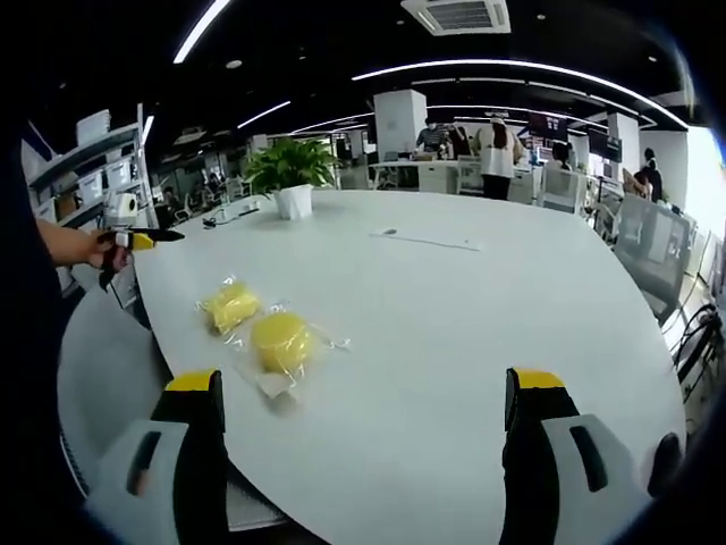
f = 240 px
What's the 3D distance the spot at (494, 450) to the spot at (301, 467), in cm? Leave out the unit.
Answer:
17.7
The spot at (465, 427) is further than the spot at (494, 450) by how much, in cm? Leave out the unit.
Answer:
3.0
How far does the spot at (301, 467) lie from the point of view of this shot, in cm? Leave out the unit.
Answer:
15.6
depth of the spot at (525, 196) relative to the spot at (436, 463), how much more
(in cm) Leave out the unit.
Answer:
219.1
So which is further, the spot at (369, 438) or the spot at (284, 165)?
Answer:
spot at (284, 165)
